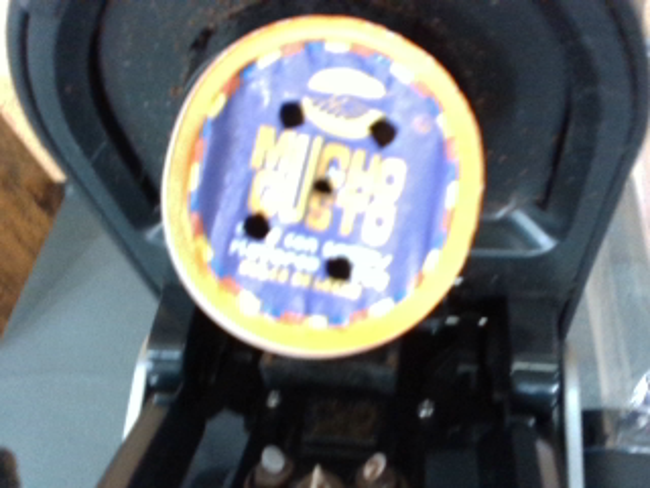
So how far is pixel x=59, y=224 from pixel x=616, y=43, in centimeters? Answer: around 58.7 cm
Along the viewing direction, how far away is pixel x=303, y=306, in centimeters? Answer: around 9.9 cm
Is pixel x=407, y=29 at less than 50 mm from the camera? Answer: no
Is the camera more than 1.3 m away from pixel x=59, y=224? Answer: no
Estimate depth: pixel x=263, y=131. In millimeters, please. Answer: around 97 mm
